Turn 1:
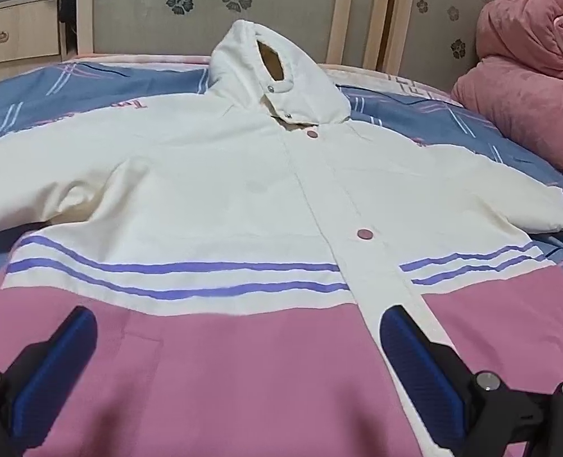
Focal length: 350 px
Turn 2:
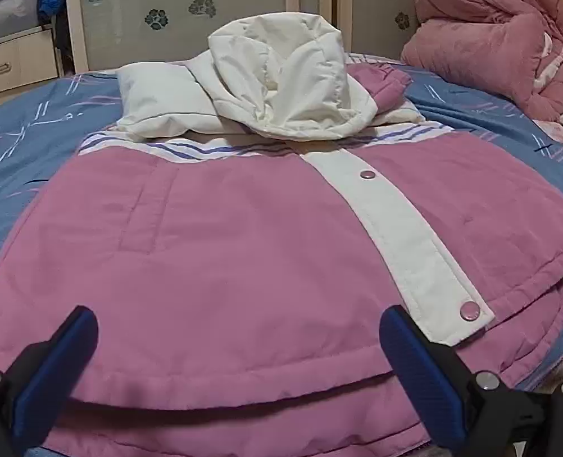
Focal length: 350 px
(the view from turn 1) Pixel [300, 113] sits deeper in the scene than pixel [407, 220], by 12 cm.
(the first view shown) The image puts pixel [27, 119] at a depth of 38 cm.
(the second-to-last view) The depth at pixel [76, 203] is 22 cm.
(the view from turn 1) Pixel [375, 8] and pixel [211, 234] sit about 106 cm from each other.
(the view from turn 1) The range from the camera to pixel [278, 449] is 14 cm.
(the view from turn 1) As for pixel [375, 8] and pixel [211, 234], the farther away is pixel [375, 8].
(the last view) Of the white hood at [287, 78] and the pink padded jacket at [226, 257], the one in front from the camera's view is the pink padded jacket.
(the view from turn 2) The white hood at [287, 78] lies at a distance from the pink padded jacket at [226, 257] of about 28 cm.
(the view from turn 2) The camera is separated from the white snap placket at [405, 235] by 25 cm.
